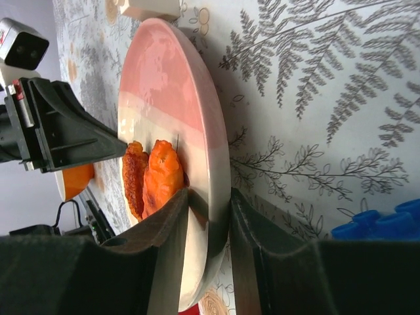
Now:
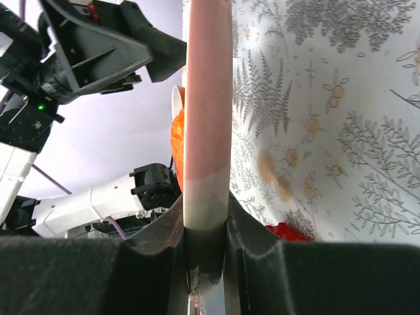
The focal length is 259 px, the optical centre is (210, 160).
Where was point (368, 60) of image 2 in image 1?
hidden
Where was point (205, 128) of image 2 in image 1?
moved
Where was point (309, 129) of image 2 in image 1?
hidden
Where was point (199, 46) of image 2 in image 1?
moved
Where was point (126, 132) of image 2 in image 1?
[2, 192]
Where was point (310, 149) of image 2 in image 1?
hidden
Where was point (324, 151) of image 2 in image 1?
hidden
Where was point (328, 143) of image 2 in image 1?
hidden
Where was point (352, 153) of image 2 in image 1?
hidden
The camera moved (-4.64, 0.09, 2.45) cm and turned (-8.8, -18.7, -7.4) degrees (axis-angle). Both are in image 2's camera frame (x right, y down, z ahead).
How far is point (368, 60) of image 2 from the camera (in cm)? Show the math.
Match in image 1: hidden, so can't triangulate
Depth ≈ 15.9 cm
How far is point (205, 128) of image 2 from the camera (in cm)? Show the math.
Match in image 1: it moved, so can't triangulate
Depth ≈ 8.6 cm
